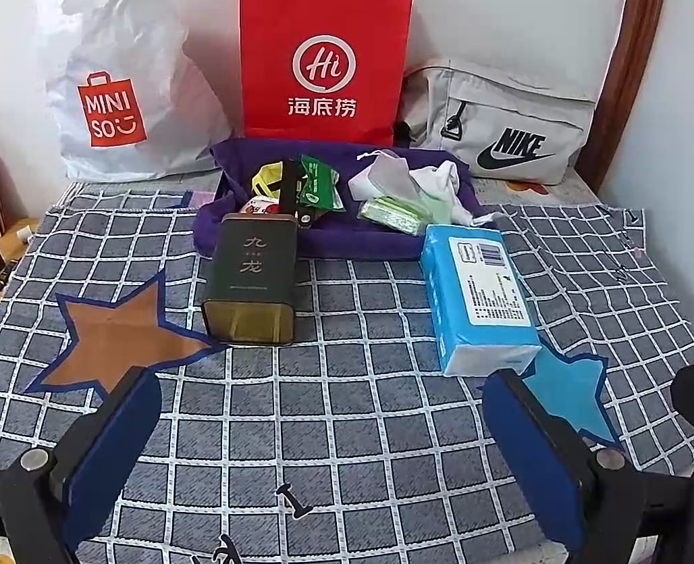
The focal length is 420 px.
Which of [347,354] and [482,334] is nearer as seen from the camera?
[482,334]

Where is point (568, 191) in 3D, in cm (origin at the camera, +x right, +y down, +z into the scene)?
(40.4, -15.8, 66.6)

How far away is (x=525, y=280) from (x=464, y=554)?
333 mm

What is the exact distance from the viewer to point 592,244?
560 mm

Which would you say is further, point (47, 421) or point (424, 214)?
point (424, 214)

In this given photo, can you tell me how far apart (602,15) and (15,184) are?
125.9cm

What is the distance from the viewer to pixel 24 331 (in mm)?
331

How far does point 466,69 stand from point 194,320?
1.663ft

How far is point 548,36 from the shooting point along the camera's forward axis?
0.607 meters

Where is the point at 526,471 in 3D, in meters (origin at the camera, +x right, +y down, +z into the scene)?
(0.044, 0.046, 0.086)

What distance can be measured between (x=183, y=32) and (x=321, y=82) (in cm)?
20.4

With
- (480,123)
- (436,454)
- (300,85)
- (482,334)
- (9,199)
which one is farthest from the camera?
(9,199)

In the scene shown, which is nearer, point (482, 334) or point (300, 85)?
point (482, 334)

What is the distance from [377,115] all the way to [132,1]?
1.217 feet

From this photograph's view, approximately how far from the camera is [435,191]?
0.521m

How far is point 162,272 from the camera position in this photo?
423mm

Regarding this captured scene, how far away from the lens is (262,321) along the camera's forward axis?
0.354m

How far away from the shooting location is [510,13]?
575mm

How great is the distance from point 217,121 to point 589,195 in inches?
26.11

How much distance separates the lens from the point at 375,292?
0.441 meters

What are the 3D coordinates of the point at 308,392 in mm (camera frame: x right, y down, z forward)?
(-33, 96, 352)

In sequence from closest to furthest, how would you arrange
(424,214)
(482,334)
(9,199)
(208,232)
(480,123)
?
(482,334) → (208,232) → (424,214) → (480,123) → (9,199)

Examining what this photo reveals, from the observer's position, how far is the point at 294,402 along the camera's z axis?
34.3 centimetres
